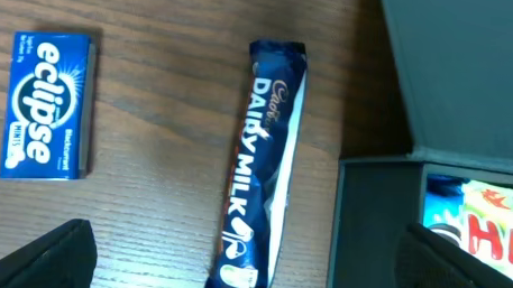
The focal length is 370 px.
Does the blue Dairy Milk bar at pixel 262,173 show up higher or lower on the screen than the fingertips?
Higher

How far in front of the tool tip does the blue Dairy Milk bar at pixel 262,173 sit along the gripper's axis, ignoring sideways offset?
8.5cm

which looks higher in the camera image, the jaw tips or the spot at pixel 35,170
The spot at pixel 35,170

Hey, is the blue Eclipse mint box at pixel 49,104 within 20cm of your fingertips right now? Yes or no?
Yes

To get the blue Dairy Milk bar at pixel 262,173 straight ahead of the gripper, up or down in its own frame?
Down

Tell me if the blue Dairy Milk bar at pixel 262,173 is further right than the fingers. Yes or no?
Yes

